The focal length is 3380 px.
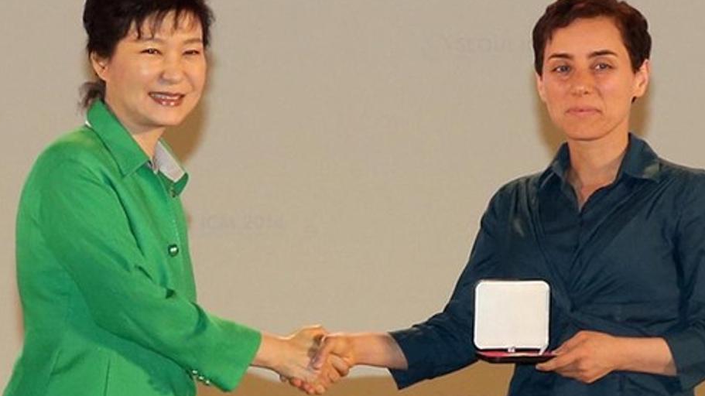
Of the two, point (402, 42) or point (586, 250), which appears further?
point (402, 42)

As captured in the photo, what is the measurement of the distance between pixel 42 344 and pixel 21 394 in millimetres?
84

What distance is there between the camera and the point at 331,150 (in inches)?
391

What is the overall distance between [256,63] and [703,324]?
15.1ft

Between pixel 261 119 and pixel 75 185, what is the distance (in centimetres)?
470

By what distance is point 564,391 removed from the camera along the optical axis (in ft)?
18.0

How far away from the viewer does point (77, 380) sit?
513 centimetres

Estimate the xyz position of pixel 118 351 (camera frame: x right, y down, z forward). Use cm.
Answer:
(-36, 24, 522)

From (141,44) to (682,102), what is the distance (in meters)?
4.61

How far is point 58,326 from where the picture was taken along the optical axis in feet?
17.1

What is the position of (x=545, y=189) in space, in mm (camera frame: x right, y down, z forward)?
(334, -14, 5860)

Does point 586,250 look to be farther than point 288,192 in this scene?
No

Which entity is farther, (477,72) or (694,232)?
(477,72)

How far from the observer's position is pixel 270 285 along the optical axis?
993 cm

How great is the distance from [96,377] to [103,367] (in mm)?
25

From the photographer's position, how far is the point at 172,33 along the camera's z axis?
555cm

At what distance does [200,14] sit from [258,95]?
4.26m

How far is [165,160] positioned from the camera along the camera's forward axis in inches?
221

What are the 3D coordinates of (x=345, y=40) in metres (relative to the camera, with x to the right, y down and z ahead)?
(-0.02, -0.46, 9.91)

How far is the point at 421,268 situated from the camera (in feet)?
32.6

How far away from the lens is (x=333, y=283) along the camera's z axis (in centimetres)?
993
